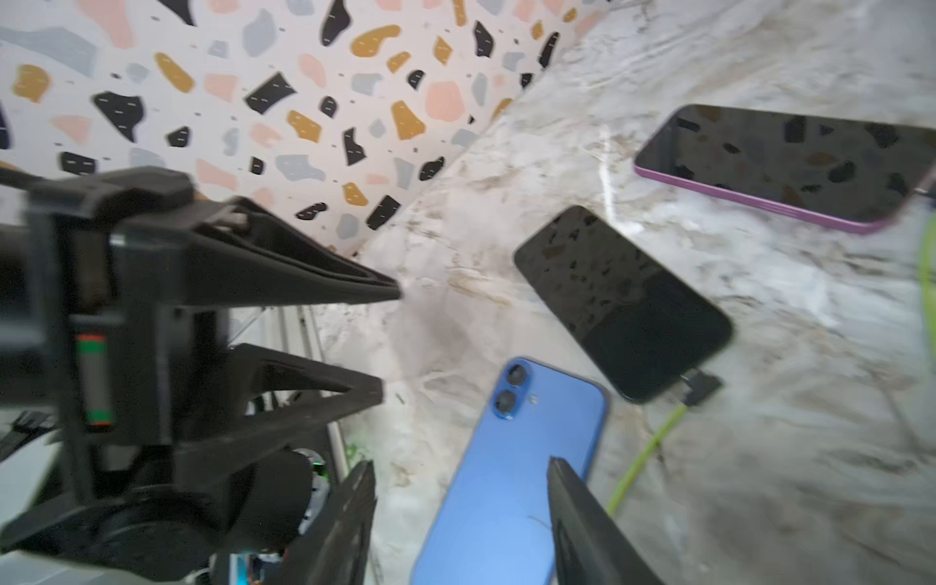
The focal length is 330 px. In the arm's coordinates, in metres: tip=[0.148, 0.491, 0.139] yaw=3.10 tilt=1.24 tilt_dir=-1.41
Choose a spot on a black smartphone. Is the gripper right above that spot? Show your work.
Black smartphone: pixel (645, 325)
Where the gripper would land: (570, 534)
Error right in the picture ≈ 0.069 m
Error up in the picture ≈ 0.094 m
Picture right, in the arm's axes = (cos(yaw), sin(yaw)) = (cos(3.10), sin(3.10)) = (-0.999, 0.042)
Picture up, in the arm's axes = (-sin(yaw), cos(yaw)) = (-0.042, -0.999)
Move = error right × picture right + error up × picture up = 0.069 × (-0.999, 0.042) + 0.094 × (-0.042, -0.999) = (-0.073, -0.091) m
Goal = tip + move = (0.148, 0.491) + (-0.073, -0.091) = (0.075, 0.400) m
Length of the move = √((-0.073)² + (-0.091)²) = 0.117 m
Lined up (within 0.02 m)? 0.117 ≥ 0.02, so no
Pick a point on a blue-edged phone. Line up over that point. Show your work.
Blue-edged phone: pixel (489, 541)
Where the gripper would land: (570, 534)
Error right in the picture ≈ -0.045 m
Error up in the picture ≈ -0.002 m
Picture right, in the arm's axes = (cos(yaw), sin(yaw)) = (cos(3.10), sin(3.10)) = (-0.999, 0.042)
Picture up, in the arm's axes = (-sin(yaw), cos(yaw)) = (-0.042, -0.999)
Move = error right × picture right + error up × picture up = -0.045 × (-0.999, 0.042) + (-0.002) × (-0.042, -0.999) = (0.045, 0.000) m
Goal = tip + move = (0.148, 0.491) + (0.045, 0.000) = (0.193, 0.491) m
Length of the move = √(0.045² + 0.000²) = 0.045 m
Lined up before moving (within 0.02 m)? 0.045 ≥ 0.02, so no
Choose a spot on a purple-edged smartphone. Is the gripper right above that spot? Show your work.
Purple-edged smartphone: pixel (830, 171)
Where the gripper would land: (570, 534)
Error right in the picture ≈ 0.190 m
Error up in the picture ≈ 0.154 m
Picture right, in the arm's axes = (cos(yaw), sin(yaw)) = (cos(3.10), sin(3.10)) = (-0.999, 0.042)
Picture up, in the arm's axes = (-sin(yaw), cos(yaw)) = (-0.042, -0.999)
Move = error right × picture right + error up × picture up = 0.190 × (-0.999, 0.042) + 0.154 × (-0.042, -0.999) = (-0.196, -0.146) m
Goal = tip + move = (0.148, 0.491) + (-0.196, -0.146) = (-0.048, 0.345) m
Length of the move = √((-0.196)² + (-0.146)²) = 0.244 m
Lined up (within 0.02 m)? 0.244 ≥ 0.02, so no
